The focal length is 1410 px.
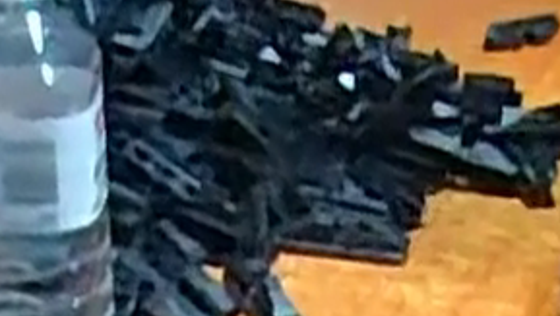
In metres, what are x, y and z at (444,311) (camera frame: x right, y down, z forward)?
(0.087, 0.081, 0.743)

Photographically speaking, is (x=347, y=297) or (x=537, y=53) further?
(x=537, y=53)

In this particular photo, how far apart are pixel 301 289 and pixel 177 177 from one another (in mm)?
135

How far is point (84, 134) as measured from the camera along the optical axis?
1.892 ft

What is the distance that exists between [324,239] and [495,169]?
0.146 m

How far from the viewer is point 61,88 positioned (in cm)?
58.5

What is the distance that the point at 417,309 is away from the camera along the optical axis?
2.430 ft

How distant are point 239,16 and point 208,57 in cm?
11.5

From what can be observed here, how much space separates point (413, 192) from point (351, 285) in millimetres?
119

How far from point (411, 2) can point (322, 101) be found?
0.507 m

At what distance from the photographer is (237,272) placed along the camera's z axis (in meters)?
0.747

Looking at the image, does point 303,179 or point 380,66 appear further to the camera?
point 380,66

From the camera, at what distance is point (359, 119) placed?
0.896 m

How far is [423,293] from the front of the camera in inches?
29.76

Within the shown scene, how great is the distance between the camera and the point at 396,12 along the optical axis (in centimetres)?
137.2

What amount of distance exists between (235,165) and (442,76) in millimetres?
219

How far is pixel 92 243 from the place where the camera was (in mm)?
589

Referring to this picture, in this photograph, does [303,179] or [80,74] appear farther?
[303,179]

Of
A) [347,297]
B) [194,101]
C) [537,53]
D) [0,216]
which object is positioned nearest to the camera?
[0,216]

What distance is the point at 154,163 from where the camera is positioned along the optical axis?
0.843 m

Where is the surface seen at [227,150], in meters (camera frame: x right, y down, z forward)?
(-0.031, -0.005, 0.855)

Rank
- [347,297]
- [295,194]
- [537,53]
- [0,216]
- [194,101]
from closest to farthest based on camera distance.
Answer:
[0,216]
[347,297]
[295,194]
[194,101]
[537,53]

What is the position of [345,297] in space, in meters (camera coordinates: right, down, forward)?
(0.034, 0.073, 0.737)
